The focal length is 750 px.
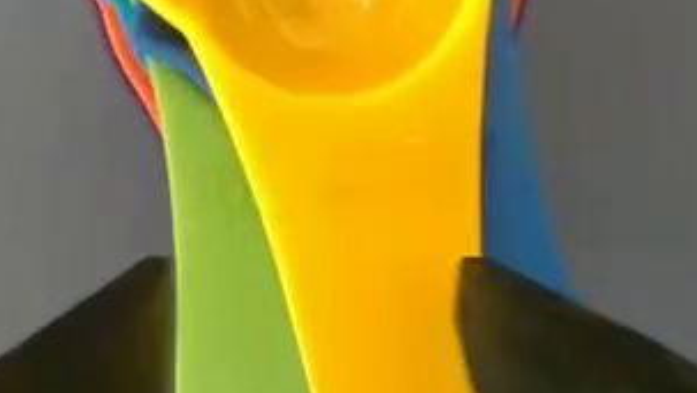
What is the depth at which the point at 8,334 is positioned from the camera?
19.7cm

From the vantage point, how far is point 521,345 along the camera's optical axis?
9.0 cm

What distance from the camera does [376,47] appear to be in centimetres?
12.2

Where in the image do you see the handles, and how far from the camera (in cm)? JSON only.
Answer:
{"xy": [318, 359], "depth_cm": 12.7}

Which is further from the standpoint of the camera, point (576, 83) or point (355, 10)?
point (576, 83)

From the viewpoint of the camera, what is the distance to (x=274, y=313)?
132 millimetres

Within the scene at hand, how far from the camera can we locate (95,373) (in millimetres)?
69

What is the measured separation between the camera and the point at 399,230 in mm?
121

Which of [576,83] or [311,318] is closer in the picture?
[311,318]

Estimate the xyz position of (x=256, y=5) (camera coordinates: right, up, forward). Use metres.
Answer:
(-0.015, 0.031, 0.121)

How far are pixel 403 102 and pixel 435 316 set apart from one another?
36mm

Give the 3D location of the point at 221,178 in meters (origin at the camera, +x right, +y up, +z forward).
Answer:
(-0.022, 0.003, 0.127)

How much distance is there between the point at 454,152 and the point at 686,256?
4.20 inches

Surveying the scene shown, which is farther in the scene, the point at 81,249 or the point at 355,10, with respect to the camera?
the point at 81,249

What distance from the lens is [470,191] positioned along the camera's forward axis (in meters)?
0.121

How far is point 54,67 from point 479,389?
0.143 metres

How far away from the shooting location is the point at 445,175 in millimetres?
120

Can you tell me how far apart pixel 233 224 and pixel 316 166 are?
0.021 metres
